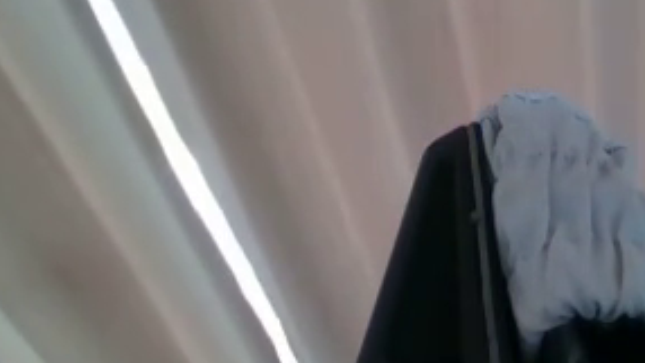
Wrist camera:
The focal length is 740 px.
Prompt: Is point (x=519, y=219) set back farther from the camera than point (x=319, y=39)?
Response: No

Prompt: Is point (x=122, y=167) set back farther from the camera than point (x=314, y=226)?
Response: No

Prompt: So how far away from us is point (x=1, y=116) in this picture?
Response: 0.686 metres

